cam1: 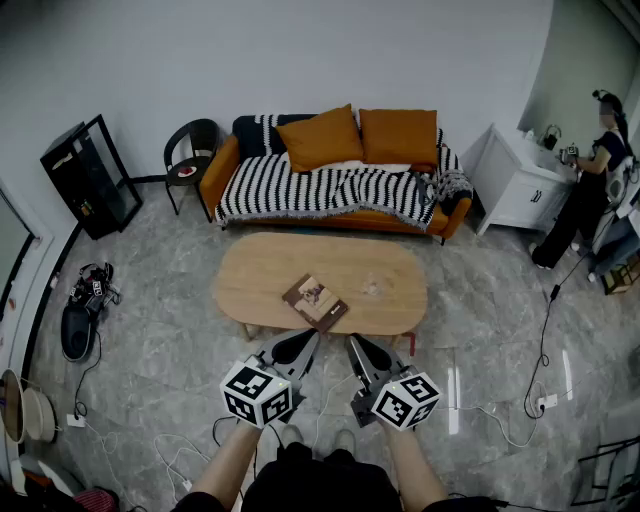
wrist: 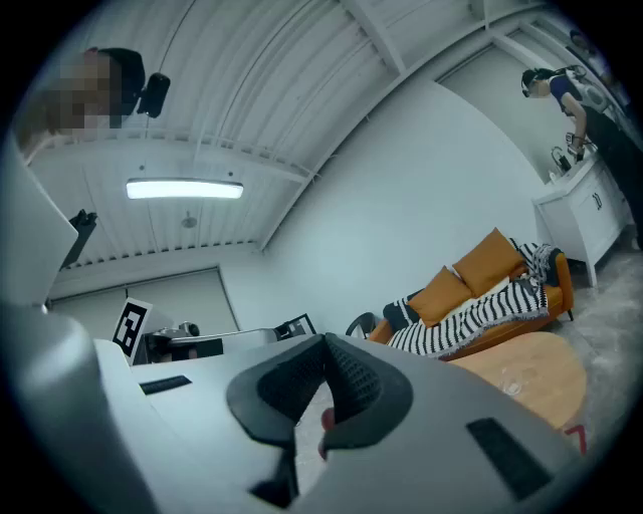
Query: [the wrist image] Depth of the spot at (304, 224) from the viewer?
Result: 2.6m.
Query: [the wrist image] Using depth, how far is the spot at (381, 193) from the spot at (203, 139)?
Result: 2.2m.
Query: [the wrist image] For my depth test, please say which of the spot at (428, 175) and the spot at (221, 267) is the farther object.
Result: The spot at (221, 267).
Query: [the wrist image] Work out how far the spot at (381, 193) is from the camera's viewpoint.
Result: 1.7m.
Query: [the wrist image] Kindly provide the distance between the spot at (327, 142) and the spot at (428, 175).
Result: 1.4m.
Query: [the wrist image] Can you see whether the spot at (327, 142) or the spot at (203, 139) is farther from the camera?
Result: The spot at (327, 142).
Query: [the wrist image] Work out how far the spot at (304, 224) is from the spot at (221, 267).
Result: 1.8m.
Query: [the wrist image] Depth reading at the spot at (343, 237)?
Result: 2.1m.
